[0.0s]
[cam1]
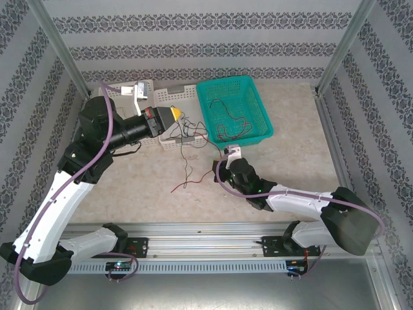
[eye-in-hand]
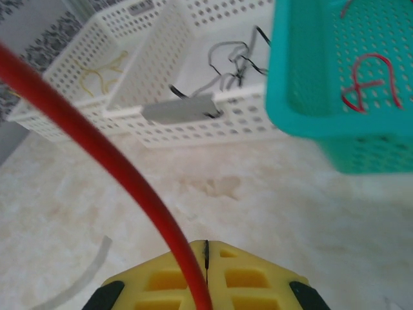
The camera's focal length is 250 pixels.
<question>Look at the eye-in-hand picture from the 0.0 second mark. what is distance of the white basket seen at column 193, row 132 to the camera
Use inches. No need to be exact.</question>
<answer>11</answer>
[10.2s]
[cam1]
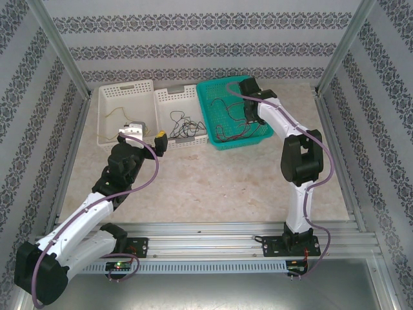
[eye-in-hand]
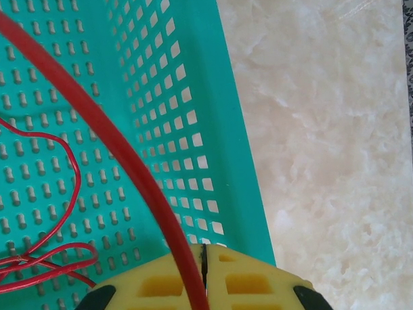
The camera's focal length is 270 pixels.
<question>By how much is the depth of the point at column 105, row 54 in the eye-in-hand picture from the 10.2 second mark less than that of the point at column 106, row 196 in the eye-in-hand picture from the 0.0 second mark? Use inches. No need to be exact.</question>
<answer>6</answer>
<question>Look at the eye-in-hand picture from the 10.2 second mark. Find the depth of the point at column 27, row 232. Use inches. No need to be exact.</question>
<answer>7</answer>
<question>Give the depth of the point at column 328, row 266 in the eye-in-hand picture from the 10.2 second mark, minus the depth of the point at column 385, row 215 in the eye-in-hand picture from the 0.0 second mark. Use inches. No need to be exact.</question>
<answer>3</answer>
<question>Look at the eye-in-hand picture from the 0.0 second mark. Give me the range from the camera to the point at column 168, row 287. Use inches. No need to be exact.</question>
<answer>3</answer>
